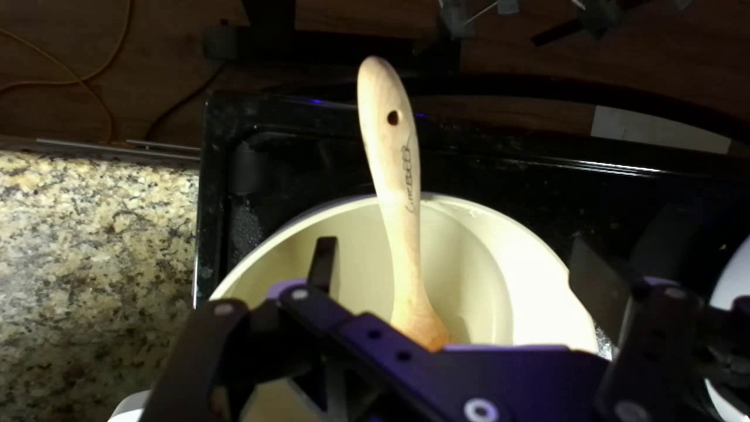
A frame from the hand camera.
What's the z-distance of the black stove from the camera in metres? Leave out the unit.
0.318
